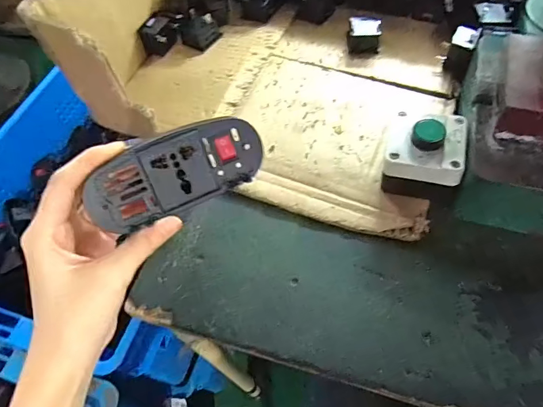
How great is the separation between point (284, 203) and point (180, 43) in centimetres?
28.7

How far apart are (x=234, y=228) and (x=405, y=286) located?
0.165 meters

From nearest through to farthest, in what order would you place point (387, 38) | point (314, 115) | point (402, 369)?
point (402, 369) → point (314, 115) → point (387, 38)

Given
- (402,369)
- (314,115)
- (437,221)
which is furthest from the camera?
(314,115)

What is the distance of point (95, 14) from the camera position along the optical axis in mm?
441

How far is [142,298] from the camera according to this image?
0.360m

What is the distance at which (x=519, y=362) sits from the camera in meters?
0.309

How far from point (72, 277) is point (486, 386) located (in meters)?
0.301

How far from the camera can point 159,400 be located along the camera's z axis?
71.8 centimetres

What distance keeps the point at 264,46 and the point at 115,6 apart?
7.02 inches

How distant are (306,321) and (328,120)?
0.725 feet

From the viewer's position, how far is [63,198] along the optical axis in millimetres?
238

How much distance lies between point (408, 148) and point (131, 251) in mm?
250

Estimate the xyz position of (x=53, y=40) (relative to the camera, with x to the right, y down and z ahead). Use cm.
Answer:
(-19.8, -14.9, 36.7)

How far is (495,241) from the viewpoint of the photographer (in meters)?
0.356

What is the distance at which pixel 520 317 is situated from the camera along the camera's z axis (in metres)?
0.323

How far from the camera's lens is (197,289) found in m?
0.360

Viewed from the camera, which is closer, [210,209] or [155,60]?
[210,209]

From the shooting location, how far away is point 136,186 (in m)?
0.253

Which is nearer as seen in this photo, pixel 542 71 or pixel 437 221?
pixel 542 71

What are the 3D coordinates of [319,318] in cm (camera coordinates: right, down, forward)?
(4.1, 9.6, 34.0)

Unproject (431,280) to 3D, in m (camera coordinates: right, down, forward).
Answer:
(0.140, 0.067, 0.349)
